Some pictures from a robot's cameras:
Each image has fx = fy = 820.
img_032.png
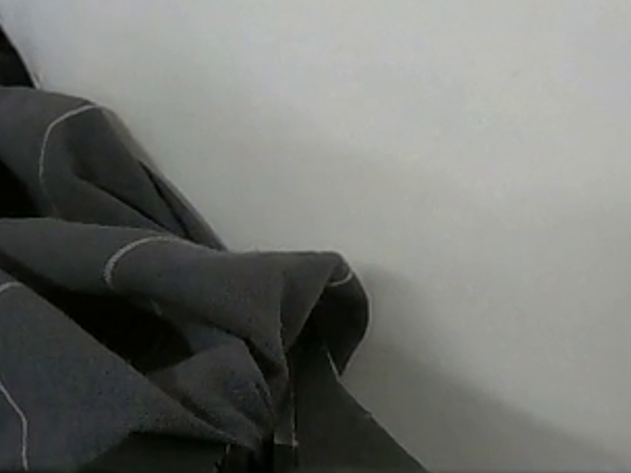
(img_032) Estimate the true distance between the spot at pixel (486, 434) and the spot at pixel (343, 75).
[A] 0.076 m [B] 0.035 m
[A] 0.076 m
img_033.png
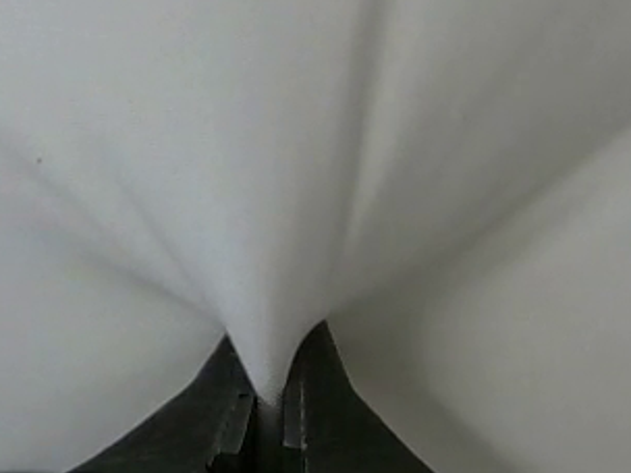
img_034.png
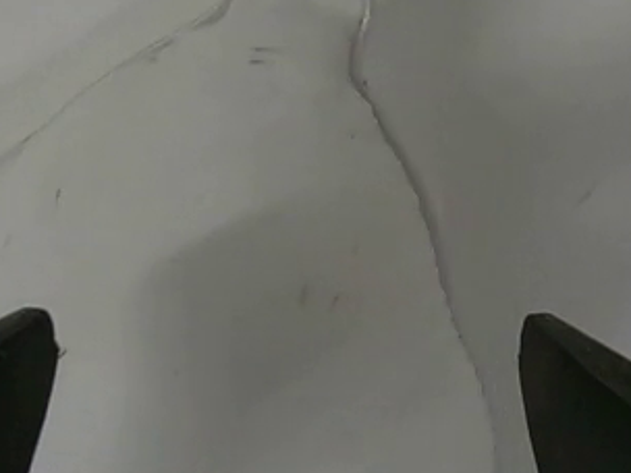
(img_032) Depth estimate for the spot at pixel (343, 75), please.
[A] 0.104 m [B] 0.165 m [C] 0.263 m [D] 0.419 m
[B] 0.165 m
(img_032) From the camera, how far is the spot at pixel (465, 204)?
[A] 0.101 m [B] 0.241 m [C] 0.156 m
[C] 0.156 m
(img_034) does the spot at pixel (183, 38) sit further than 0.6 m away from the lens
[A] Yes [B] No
[B] No
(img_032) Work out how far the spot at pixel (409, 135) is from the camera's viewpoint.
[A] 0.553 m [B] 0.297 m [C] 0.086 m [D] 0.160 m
[D] 0.160 m
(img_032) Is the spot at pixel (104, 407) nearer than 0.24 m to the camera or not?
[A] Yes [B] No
[A] Yes
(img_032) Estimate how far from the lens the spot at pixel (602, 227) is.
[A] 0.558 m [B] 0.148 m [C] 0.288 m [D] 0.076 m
[B] 0.148 m
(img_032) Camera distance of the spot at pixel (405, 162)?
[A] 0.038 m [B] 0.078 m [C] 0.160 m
[C] 0.160 m
